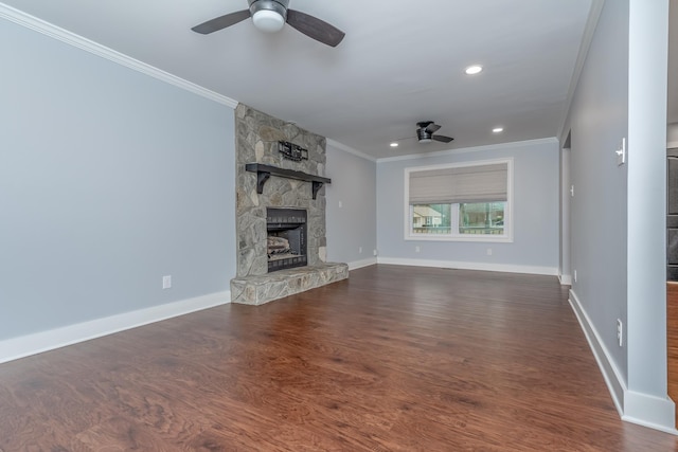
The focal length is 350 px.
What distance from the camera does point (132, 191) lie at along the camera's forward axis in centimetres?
310

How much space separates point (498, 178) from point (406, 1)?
4.72m

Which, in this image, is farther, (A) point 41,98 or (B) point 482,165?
(B) point 482,165

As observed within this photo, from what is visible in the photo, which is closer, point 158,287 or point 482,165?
point 158,287

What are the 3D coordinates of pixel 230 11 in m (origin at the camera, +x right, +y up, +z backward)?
(-0.73, 1.44, -2.35)

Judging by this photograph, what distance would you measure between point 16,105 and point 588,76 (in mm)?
4109

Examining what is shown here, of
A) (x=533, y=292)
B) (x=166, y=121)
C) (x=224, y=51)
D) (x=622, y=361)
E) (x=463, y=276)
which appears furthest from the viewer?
(x=463, y=276)

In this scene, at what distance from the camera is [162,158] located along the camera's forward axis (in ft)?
11.0

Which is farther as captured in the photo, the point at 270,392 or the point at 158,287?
the point at 158,287

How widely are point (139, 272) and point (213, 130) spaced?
5.55ft

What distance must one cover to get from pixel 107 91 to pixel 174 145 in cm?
70

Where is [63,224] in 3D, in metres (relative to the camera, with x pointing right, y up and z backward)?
(-2.07, 0.01, -2.64)

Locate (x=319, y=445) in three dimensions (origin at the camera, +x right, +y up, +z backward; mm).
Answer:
(-82, -920, -1475)

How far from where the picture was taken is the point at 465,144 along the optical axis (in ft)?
20.4

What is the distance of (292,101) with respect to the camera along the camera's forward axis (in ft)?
13.2

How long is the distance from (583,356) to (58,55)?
433 centimetres

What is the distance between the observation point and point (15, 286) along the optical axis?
2398 mm

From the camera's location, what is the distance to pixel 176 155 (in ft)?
11.4

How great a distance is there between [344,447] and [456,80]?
10.7 ft

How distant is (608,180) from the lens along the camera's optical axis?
78.2 inches

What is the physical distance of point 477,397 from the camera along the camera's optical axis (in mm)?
1846

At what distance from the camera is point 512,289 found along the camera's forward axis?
461cm

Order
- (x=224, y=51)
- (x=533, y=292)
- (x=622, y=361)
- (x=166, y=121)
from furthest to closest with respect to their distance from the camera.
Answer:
(x=533, y=292) > (x=166, y=121) > (x=224, y=51) > (x=622, y=361)
